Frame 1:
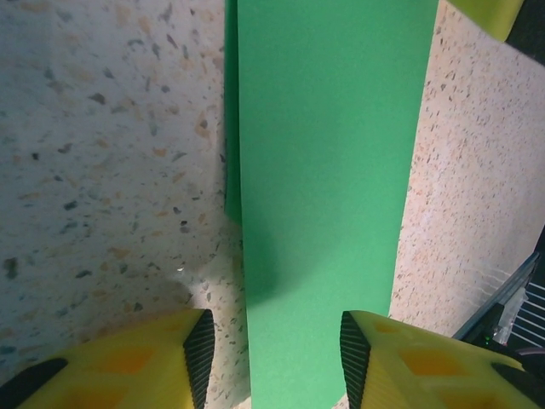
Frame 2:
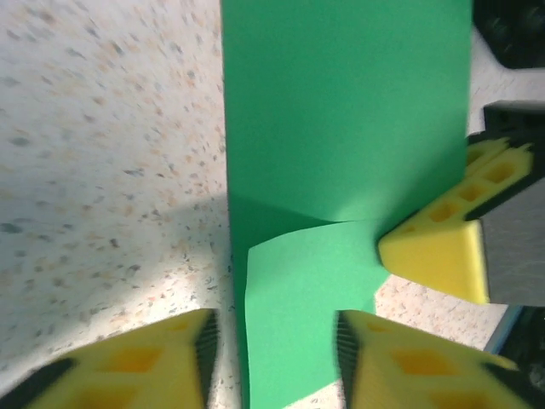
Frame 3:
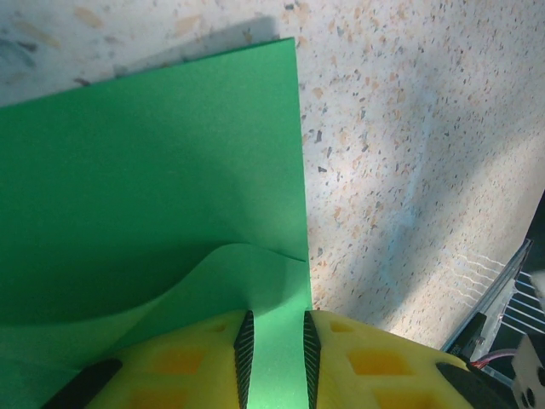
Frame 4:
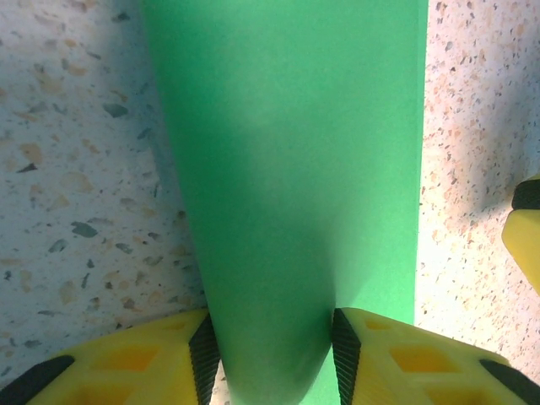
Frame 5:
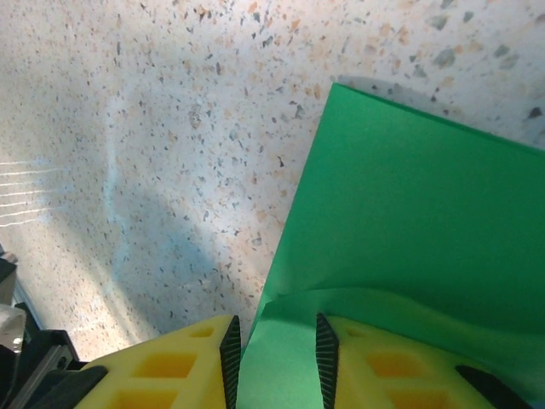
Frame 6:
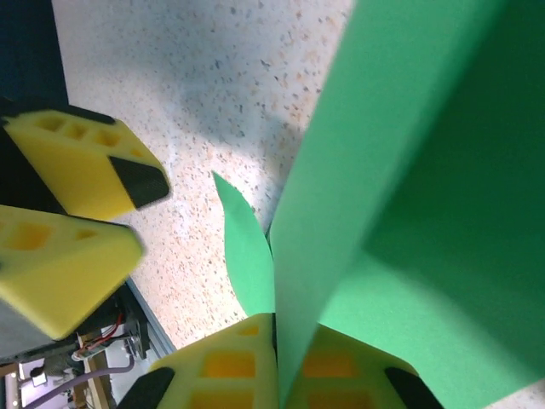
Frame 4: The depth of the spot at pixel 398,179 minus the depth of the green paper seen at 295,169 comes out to 2.5 cm.
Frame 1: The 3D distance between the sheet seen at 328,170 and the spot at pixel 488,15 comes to 6.1 cm.
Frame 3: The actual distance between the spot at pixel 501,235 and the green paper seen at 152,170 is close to 37.3 cm.
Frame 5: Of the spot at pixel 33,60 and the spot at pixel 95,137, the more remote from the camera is the spot at pixel 33,60.
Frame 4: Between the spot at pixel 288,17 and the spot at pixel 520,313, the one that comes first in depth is the spot at pixel 288,17.
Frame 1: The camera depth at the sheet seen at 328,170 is 11.4 cm.
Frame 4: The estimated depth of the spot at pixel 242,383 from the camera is 9.1 cm.
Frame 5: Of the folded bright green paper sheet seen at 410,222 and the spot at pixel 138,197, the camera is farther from the spot at pixel 138,197.
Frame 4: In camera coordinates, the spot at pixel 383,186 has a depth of 10.1 cm.
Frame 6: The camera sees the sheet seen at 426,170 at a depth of 8.5 cm.
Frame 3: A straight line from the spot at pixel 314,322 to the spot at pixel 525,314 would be 65.5 cm long.
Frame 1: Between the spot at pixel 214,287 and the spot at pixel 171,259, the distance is 1.9 cm.
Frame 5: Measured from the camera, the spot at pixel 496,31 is 5.9 cm away.
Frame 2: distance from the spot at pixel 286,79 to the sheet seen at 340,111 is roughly 2.7 cm
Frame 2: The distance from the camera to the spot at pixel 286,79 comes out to 14.0 cm.
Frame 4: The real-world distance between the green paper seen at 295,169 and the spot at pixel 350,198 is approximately 2.3 cm.
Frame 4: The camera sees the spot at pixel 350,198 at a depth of 9.3 cm.
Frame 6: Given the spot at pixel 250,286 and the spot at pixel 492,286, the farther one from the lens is the spot at pixel 250,286.
